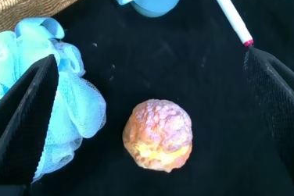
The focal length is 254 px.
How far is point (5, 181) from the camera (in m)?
0.072
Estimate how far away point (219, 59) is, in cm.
36.0
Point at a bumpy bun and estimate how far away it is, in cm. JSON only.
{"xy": [156, 134], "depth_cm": 24.8}
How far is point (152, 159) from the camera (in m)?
0.259
